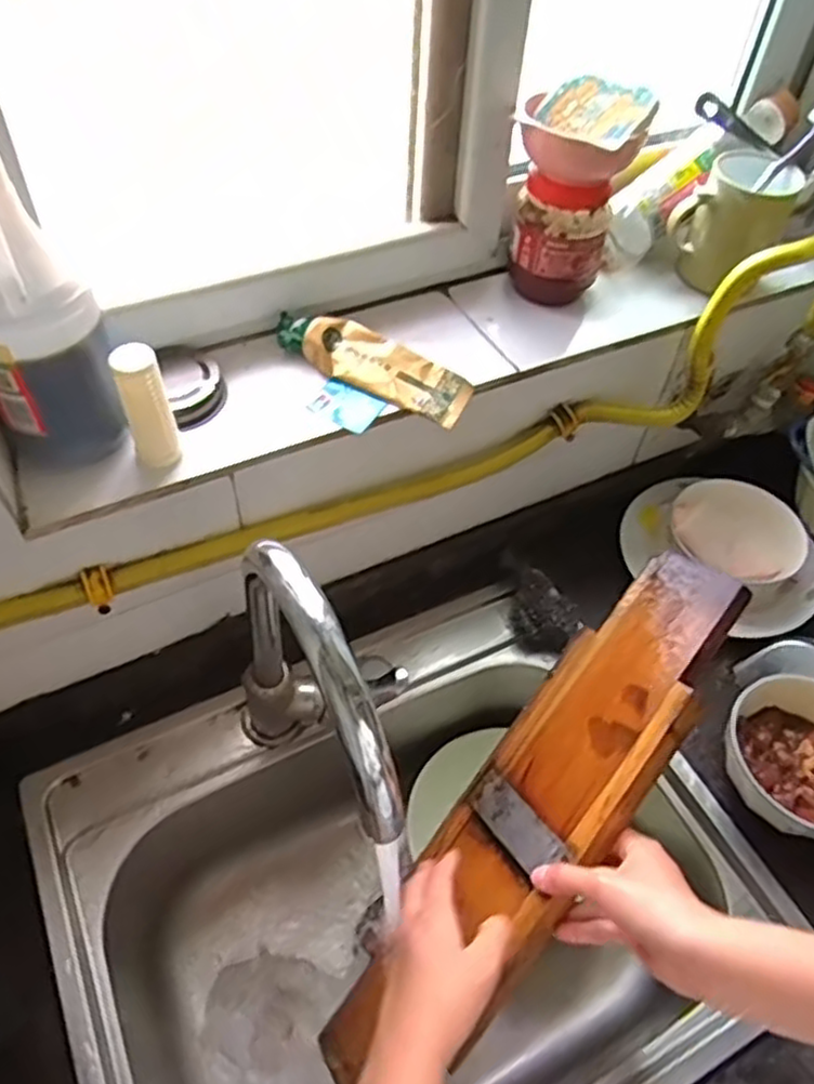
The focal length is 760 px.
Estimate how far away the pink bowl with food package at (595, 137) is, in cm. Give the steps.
Edges: (515, 113), (657, 113)
Physical span ≈ 11.5 cm
Apparent span = 657 − 515 = 142 px
Distance = focal length × physical span ÷ apparent span = 760 × 11.5 ÷ 142 = 61.5 cm
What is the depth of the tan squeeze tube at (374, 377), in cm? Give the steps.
Edges: (280, 318), (464, 410)
Physical span ≈ 16.9 cm
Apparent span = √((464 − 280)² + (410 − 318)²) = 206 px
Distance = focal length × physical span ÷ apparent span = 760 × 16.9 ÷ 206 = 62.3 cm
